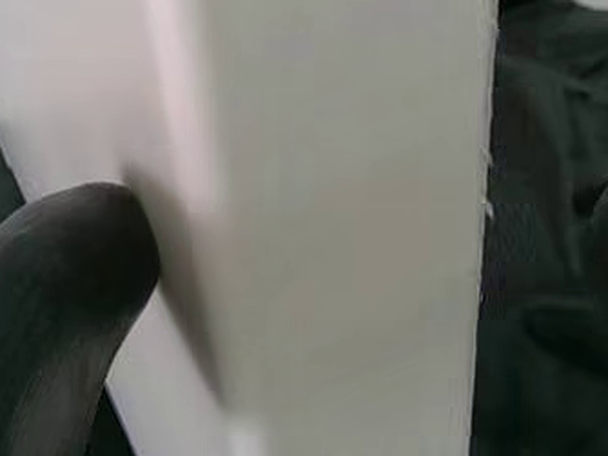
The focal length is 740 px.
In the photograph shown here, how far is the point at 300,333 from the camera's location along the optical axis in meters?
0.092

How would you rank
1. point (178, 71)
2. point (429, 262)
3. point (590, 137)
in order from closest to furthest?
point (178, 71), point (429, 262), point (590, 137)

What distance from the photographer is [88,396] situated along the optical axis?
0.271 ft

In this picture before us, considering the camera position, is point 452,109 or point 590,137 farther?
point 590,137

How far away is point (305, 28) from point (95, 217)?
0.034m

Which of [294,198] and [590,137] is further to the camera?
[590,137]

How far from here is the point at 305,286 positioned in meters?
0.088

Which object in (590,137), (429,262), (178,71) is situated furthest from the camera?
(590,137)

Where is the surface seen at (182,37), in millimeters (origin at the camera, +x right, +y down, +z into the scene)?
(-11, -18, 68)

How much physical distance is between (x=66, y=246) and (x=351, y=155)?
0.033 metres

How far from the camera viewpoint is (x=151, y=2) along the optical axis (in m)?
0.068

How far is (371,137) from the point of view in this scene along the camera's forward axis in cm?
8.3

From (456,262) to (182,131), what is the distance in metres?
0.044

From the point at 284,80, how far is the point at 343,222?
20 millimetres

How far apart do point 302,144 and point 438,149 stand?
0.062 feet

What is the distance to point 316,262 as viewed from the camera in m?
0.088

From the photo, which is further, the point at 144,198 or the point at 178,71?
the point at 144,198

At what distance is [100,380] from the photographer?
8.8 centimetres

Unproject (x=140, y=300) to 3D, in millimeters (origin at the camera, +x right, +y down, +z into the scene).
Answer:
(-21, 9, 98)

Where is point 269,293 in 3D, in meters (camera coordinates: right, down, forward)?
(-0.004, 0.007, 0.087)

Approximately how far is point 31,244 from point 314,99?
3.3cm

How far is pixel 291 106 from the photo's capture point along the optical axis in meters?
0.076

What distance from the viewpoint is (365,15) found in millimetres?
75
